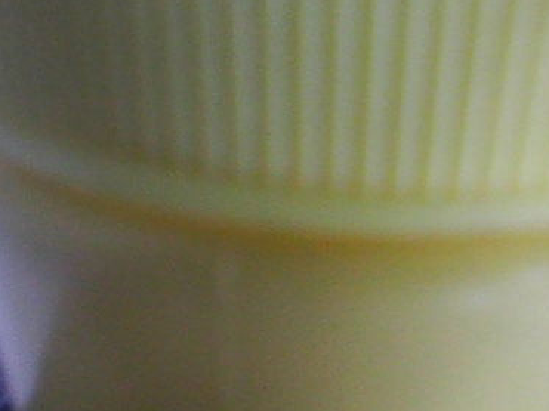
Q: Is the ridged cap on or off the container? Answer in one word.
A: On
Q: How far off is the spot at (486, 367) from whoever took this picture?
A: 6.2 cm
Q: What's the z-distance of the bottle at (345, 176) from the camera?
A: 5.5 cm
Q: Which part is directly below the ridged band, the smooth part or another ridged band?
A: The smooth part
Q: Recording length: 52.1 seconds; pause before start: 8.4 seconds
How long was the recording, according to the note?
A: The recording was 52.1 seconds long.
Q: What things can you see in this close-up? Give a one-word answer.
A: Container
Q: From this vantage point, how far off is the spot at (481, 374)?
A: 6.2 cm
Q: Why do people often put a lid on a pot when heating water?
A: A lid keeps heat in, so the water boils sooner.
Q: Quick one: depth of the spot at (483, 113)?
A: 5.4 cm
